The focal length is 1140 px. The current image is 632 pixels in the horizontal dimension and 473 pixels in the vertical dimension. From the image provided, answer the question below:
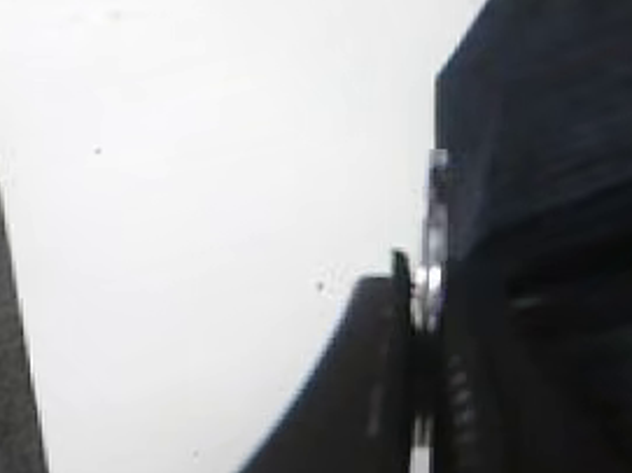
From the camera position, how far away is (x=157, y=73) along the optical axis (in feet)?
1.20

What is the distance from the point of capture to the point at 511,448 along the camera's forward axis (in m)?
0.09

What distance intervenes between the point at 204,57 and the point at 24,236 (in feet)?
0.25

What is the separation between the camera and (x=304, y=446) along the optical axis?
0.283 feet

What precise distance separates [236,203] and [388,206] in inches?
1.76

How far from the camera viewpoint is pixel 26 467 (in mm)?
1096

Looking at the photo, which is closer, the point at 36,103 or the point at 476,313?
the point at 476,313

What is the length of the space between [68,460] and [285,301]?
6.7 centimetres

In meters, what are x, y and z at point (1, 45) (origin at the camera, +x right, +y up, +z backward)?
(-0.102, 0.063, -0.384)

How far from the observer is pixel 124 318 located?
1.072 feet

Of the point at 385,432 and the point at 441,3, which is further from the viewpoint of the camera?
the point at 441,3

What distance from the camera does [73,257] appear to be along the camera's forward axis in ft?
1.11

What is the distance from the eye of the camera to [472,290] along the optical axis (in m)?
0.11

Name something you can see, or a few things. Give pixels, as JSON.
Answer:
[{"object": "ring", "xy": [432, 217]}]

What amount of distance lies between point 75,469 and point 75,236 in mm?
68

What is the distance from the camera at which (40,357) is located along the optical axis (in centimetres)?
32.7

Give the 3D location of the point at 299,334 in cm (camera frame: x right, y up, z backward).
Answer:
(-0.4, -2.6, -31.2)
